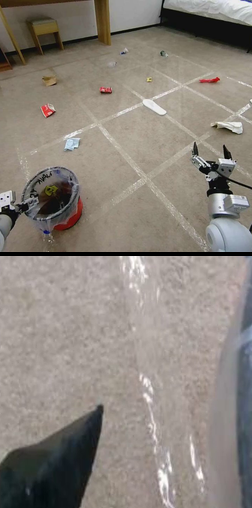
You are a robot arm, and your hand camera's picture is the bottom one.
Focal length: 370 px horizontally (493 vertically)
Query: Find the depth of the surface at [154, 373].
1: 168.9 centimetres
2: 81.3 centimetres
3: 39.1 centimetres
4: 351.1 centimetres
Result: 3
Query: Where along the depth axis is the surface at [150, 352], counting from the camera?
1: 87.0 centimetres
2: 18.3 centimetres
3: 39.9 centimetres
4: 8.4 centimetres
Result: 3
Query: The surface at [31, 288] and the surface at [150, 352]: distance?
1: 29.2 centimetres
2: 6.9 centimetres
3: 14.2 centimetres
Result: 3
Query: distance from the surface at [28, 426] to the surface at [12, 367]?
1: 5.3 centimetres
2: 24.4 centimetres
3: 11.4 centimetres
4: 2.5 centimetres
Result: 1
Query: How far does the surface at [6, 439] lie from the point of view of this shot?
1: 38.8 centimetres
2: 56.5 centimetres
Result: 1
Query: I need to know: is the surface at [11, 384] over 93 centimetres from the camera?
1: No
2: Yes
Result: 1
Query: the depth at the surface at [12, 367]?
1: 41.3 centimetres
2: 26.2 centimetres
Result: 1
